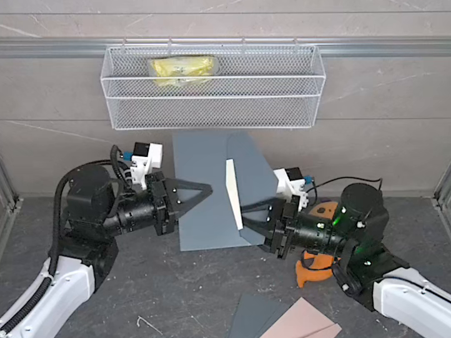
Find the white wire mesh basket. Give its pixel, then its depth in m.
(168, 86), 0.910 m
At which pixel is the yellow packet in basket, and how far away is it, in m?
(170, 70), 0.854 m
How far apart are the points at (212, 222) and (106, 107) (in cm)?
37.6
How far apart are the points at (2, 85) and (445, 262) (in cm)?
111.6
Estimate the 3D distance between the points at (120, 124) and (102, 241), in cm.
39.1
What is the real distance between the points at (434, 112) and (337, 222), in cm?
61.3
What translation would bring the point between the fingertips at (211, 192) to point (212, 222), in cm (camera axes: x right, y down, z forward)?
0.1, 5.0, -2.6
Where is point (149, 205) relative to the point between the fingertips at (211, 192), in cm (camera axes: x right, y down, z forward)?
-9.4, 2.5, -4.9
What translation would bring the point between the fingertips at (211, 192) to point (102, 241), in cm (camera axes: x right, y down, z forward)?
-16.2, 7.9, -6.8
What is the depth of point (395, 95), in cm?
104.4
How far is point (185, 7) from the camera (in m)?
0.888
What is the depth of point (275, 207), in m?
0.699
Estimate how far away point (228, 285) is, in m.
1.054
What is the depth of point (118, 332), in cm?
97.6
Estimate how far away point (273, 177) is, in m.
0.752
